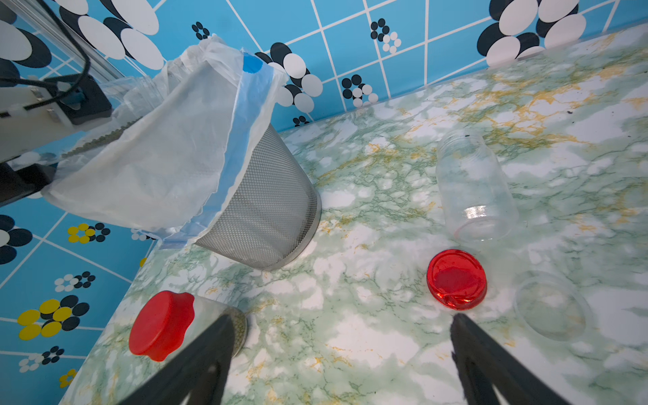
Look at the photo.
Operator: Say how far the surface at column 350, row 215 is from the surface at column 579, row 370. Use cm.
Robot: approximately 29.6 cm
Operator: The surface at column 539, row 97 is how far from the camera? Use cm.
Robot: approximately 37.2 cm
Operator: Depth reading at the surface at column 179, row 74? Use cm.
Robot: approximately 33.4 cm
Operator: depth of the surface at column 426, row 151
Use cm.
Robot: approximately 40.5 cm
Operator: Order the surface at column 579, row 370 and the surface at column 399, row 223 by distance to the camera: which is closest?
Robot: the surface at column 579, row 370
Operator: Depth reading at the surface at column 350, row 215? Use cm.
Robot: approximately 39.5 cm
